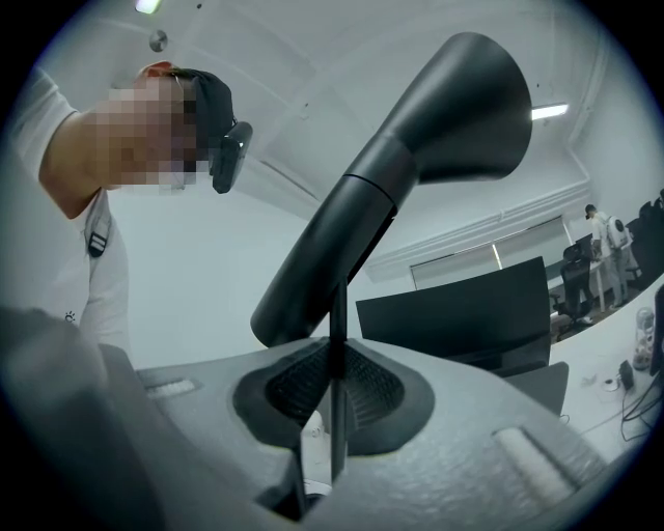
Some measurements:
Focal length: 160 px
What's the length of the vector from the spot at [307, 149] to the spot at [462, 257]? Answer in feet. 12.0
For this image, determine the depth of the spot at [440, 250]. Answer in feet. 9.7
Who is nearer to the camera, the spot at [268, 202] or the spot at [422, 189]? spot at [268, 202]
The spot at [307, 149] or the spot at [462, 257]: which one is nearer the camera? spot at [307, 149]
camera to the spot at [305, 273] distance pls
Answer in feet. 0.4
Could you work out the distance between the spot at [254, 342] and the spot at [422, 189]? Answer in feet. 12.5
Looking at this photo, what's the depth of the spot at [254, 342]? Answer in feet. 3.8
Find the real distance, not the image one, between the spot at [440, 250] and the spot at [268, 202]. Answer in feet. 11.0
